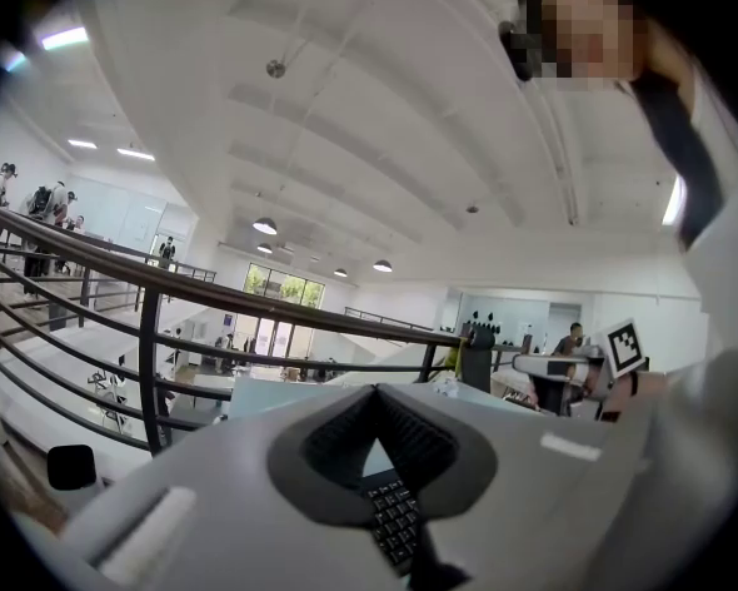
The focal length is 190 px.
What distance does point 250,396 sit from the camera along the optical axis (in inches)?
16.70

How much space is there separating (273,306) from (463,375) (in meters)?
1.104

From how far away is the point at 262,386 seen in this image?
1.635 feet

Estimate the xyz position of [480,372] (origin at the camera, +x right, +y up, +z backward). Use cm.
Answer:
(75.7, -52.4, -111.8)

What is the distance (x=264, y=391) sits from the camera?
476mm

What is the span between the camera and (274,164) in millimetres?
3015

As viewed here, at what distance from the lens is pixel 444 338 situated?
1.166 metres

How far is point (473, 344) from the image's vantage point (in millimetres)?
1152

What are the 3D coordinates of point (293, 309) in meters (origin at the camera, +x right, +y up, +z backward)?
(-0.283, -0.054, -0.674)

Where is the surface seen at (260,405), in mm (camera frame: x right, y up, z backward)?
(-277, -283, -406)

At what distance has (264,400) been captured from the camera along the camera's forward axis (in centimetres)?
43.4

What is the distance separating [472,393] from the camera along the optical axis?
33.02 inches

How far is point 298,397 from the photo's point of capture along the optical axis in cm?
50.3
